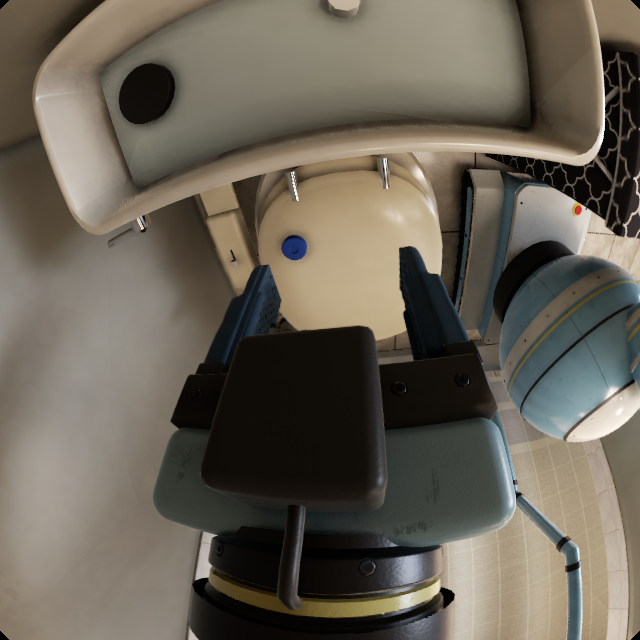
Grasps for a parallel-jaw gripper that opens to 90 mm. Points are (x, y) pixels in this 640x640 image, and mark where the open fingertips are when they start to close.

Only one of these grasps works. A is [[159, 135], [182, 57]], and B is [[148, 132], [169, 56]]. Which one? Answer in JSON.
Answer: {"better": "B", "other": "slips"}

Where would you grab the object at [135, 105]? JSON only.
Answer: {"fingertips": [[137, 128], [162, 58]]}

